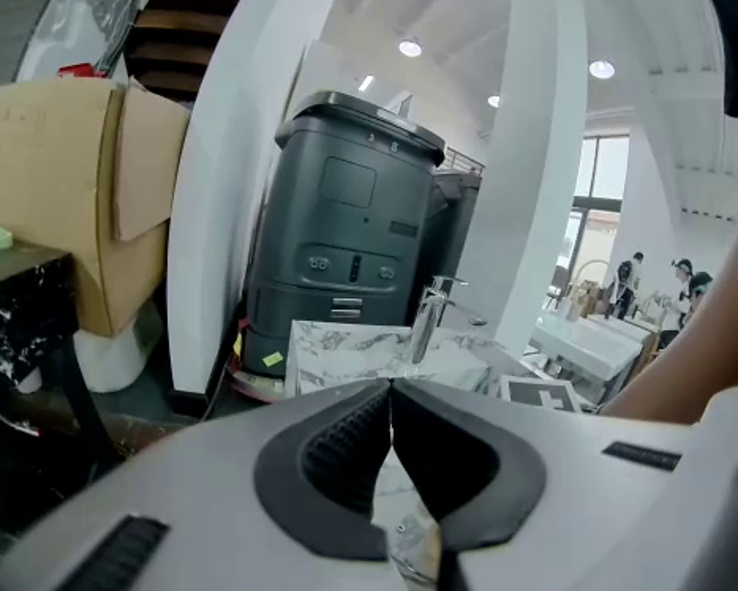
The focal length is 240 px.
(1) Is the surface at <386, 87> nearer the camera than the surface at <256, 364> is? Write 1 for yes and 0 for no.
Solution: 0
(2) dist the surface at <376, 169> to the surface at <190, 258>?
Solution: Roughly 562 mm
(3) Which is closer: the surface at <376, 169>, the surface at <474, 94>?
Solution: The surface at <376, 169>
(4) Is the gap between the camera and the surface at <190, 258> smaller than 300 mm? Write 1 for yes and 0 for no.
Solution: 0
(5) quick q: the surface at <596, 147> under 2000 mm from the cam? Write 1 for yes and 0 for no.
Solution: 0
